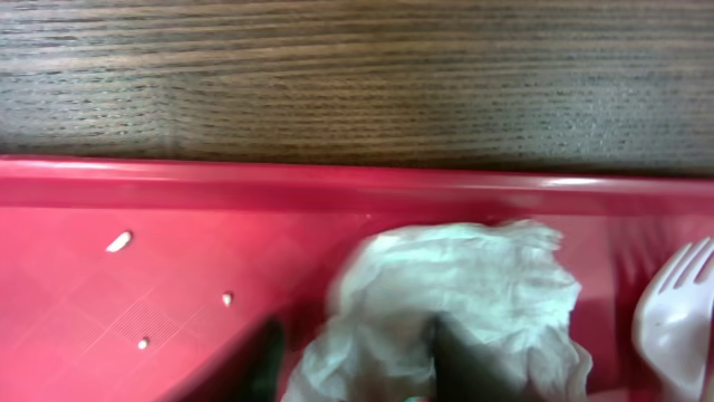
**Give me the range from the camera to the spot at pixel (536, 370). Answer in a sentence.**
The estimated depth of the spot at pixel (536, 370) from the camera is 9.1 cm.

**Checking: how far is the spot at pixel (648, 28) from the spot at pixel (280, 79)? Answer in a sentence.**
The spot at pixel (280, 79) lies at a distance from the spot at pixel (648, 28) of about 9.8 cm.

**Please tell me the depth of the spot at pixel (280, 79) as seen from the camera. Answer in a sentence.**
From the lens, the spot at pixel (280, 79) is about 8.5 cm away.

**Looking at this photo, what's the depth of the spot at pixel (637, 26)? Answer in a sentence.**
The camera is separated from the spot at pixel (637, 26) by 9.5 cm.

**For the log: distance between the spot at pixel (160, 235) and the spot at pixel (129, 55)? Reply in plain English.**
Straight-line distance, the spot at pixel (160, 235) to the spot at pixel (129, 55): 4.1 cm.

